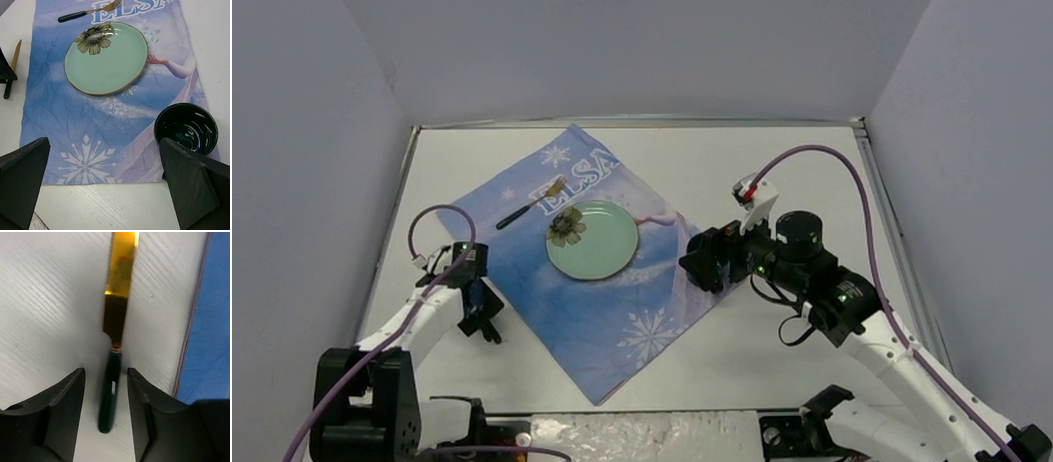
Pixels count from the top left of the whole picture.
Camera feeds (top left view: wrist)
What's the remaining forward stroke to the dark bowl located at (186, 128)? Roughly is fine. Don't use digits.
Five inches.
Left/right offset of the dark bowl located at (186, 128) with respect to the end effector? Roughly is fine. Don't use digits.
Six inches to the right.
